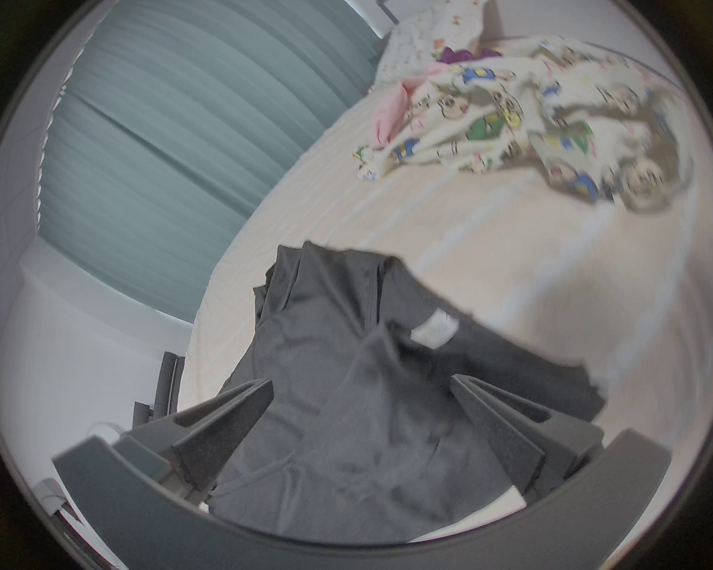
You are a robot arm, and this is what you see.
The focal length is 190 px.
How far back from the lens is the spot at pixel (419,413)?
Roughly 4.3 inches

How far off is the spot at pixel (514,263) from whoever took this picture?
Roughly 4.5 inches

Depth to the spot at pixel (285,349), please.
Roughly 9.1 inches

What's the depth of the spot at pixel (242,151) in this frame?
Roughly 40.8 inches

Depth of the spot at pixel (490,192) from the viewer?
Roughly 5.8 inches

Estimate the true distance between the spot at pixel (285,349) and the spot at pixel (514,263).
Roughly 10.1 inches

